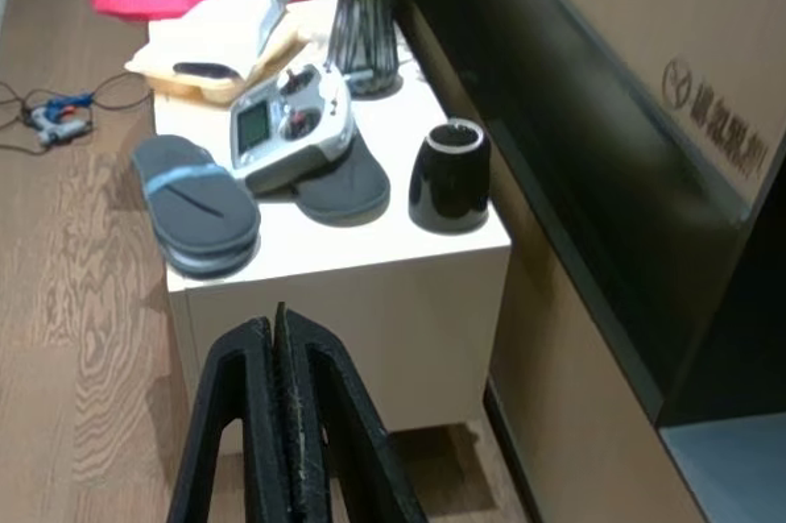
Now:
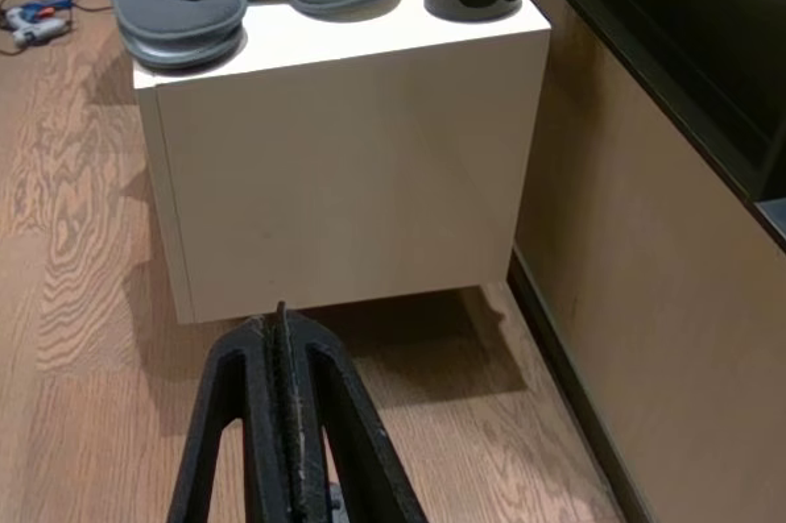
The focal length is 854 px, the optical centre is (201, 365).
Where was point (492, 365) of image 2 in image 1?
[467, 485]
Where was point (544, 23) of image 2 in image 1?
[505, 237]
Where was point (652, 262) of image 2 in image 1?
[594, 433]
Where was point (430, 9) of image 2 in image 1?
[413, 217]
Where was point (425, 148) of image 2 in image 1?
[409, 323]
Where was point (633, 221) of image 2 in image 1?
[580, 396]
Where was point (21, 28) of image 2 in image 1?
[46, 128]
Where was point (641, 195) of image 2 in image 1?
[586, 377]
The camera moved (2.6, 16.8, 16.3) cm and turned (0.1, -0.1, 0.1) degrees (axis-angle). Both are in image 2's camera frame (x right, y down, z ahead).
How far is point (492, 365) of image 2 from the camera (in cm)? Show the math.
Match in image 1: (467, 485)
Lens distortion: small
Corrected for the turn = (467, 485) rotated by (-0.1, 0.1, -0.1) degrees = (469, 486)
Shift in y = 486 − 365 = 121 px
Pixels from centre = 486 − 365 = 121 px
Depth = (focal length × move down − pixels from centre × move ahead) / shift = (854 × 16.8 − 121 × 16.3) / 121 = (14347.2 − 1972.3) / 121 = 12374.9 / 121 = 102.3 cm
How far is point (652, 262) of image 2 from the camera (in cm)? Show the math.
Match in image 1: (594, 433)
Lens distortion: small
Corrected for the turn = (594, 433) rotated by (-0.1, 0.1, -0.1) degrees = (596, 434)
Shift in y = 434 − 262 = 172 px
Pixels from centre = 434 − 365 = 69 px
Depth = (focal length × move down − pixels from centre × move ahead) / shift = (854 × 16.8 − 69 × 16.3) / 172 = (14347.2 − 1124.7) / 172 = 13222.5 / 172 = 76.9 cm
